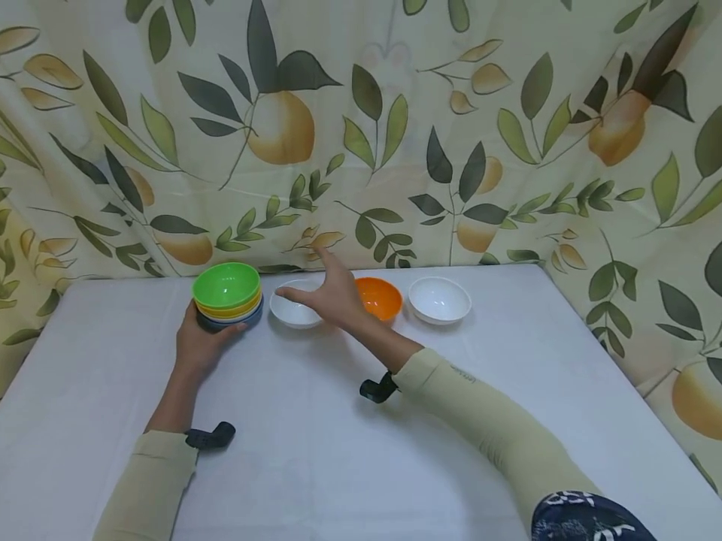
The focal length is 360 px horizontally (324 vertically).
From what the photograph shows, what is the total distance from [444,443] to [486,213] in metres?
0.449

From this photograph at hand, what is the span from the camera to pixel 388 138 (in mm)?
547

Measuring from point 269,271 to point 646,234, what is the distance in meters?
0.626

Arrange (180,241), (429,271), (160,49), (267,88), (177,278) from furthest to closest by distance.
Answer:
1. (429,271)
2. (177,278)
3. (180,241)
4. (267,88)
5. (160,49)

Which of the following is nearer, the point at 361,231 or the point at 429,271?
the point at 361,231

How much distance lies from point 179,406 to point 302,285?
0.310 m

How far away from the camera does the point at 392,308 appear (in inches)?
26.47

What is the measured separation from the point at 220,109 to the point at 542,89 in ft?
1.470

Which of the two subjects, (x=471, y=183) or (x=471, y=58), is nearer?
(x=471, y=58)

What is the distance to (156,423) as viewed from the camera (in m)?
0.447

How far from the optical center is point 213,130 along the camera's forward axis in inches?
18.54

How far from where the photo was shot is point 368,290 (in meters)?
0.678

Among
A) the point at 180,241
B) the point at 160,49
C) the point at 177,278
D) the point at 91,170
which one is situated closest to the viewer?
the point at 160,49

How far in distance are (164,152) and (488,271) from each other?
671 mm

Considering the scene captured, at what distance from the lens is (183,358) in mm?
511

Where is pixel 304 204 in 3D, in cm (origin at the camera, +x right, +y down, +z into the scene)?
(-9.6, -12.5, 60.6)

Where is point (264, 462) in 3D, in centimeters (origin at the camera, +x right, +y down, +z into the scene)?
(-13.1, 29.0, 48.1)

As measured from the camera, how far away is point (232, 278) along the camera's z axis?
0.606m

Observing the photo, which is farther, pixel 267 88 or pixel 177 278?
pixel 177 278

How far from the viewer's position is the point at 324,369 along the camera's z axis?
59.4cm

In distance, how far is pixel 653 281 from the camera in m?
0.600

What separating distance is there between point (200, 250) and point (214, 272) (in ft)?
0.260

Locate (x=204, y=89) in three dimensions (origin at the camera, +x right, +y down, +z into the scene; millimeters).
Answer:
(-195, -252, 434)
